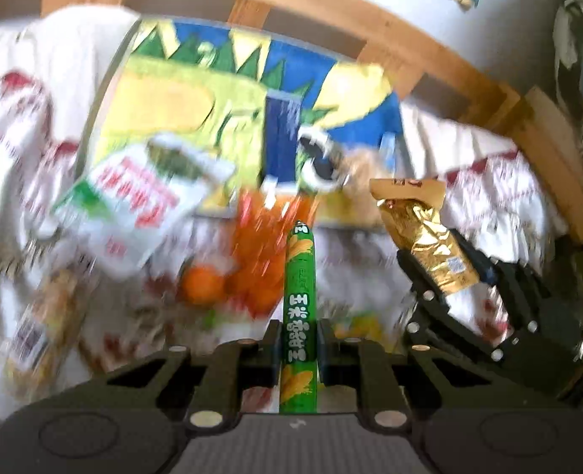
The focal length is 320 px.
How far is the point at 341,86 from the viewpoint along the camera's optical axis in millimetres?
397

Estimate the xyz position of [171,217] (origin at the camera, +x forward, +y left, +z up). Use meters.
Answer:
(0.223, 0.090, 0.015)

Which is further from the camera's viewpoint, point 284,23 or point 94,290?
point 284,23

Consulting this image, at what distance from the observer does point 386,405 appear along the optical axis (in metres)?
0.062

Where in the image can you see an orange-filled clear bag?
(263, 246)

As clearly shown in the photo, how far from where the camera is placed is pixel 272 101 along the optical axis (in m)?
0.347

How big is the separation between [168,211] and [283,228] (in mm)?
92

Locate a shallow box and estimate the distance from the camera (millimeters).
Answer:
[195,101], 311 millimeters

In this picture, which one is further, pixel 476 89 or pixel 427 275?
pixel 476 89

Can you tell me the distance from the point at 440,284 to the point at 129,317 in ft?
0.750

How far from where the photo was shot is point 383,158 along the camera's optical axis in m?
0.348

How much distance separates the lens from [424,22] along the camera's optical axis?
1.316 feet

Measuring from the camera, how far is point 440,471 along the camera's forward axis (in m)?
0.038

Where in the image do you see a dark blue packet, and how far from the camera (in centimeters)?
[282,127], 33.4 centimeters

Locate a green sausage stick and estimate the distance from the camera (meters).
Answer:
(299,296), 0.155 meters

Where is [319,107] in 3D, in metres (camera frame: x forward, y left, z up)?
(0.376, -0.035, 0.165)

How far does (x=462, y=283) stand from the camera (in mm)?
212

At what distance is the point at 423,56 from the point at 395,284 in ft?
1.144

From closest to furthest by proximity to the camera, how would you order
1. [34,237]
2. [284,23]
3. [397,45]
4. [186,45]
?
[34,237], [186,45], [284,23], [397,45]

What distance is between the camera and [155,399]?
0.202ft

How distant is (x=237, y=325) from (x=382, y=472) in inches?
8.08
